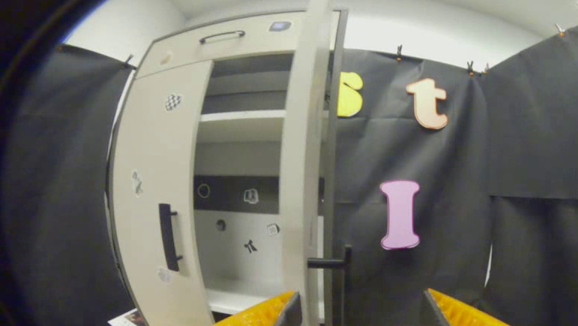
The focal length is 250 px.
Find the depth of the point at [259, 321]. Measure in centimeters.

Its depth is about 9.3 cm.

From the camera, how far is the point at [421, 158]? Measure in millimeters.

Its depth is about 391 mm.

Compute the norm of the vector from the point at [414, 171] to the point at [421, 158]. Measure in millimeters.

Just about 32 mm.

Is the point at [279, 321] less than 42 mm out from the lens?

No

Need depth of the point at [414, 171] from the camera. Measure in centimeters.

Approximately 39.0 cm.

